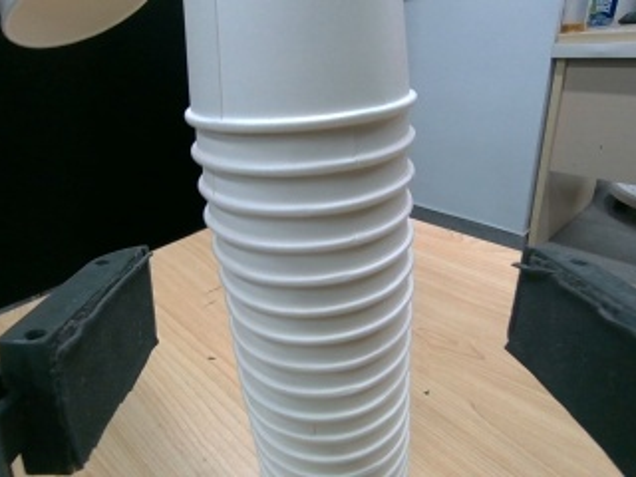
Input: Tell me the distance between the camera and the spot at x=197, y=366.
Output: 379 mm
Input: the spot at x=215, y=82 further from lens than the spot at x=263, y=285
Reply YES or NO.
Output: NO
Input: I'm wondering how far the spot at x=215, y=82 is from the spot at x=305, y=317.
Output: 87 mm
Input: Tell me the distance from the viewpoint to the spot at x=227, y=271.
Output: 175 mm
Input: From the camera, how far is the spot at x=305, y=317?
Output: 162 mm
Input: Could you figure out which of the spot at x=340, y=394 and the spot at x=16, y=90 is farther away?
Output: the spot at x=16, y=90
